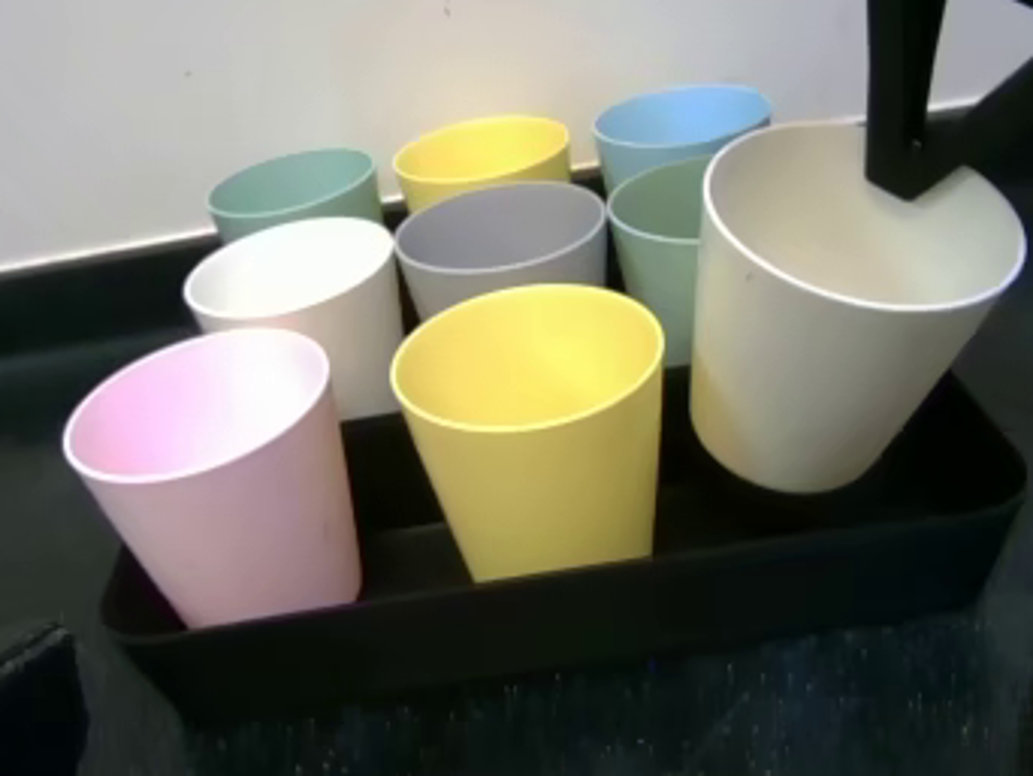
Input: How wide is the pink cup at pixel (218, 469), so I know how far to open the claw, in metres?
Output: around 0.070 m
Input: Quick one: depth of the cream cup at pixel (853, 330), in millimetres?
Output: around 232 mm
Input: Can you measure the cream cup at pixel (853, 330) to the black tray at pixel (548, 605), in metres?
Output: around 0.110 m
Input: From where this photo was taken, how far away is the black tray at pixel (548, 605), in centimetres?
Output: around 27.3 cm
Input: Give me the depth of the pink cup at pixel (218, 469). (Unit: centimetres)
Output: around 25.5 cm
